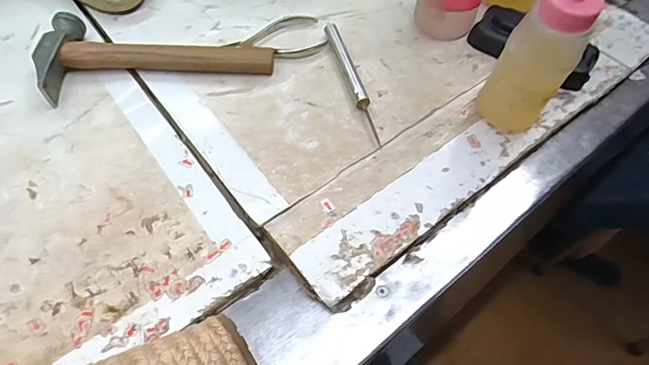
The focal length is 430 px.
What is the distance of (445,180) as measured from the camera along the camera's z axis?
325 mm

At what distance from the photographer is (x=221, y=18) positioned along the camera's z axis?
0.421 m

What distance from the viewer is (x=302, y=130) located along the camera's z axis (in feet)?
1.146

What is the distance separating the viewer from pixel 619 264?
120.5 cm

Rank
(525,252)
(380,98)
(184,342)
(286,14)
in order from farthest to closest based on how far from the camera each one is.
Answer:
(525,252) → (286,14) → (380,98) → (184,342)

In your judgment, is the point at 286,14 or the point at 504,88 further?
the point at 286,14

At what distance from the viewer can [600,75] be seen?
1.265 feet

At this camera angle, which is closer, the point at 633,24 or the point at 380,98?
the point at 380,98

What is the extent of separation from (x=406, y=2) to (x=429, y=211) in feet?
0.813

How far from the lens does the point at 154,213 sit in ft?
0.999

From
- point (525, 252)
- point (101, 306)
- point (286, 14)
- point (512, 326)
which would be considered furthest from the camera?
point (512, 326)

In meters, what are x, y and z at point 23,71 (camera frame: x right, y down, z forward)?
(-0.266, -0.098, 0.376)

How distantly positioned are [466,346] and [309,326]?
2.960ft

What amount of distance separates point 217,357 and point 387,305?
0.125 m

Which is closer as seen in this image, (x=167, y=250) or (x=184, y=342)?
(x=184, y=342)

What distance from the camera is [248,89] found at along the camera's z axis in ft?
1.219

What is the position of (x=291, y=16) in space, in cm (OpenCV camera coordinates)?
(-3.3, -16.5, 42.1)

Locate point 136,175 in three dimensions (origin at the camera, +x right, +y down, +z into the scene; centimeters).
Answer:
(-14.1, -0.5, 32.0)

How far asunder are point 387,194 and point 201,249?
139 millimetres

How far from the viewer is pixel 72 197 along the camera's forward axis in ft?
1.007

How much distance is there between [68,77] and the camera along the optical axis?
1.223ft

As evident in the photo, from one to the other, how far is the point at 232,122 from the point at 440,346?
889 millimetres
